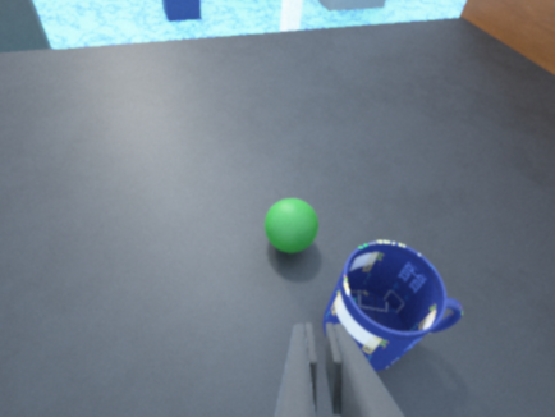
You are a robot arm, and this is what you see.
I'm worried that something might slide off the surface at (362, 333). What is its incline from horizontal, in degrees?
90 degrees

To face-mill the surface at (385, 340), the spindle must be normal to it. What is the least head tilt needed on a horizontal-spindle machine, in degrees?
0 degrees

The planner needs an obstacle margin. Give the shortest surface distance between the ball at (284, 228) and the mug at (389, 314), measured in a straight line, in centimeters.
6.2 centimetres

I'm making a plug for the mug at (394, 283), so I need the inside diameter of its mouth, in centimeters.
8.9 centimetres

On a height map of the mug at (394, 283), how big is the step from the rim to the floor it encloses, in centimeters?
9.9 centimetres

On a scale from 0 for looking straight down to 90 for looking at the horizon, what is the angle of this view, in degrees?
41 degrees

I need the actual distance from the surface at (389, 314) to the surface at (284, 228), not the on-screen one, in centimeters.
15.7 centimetres

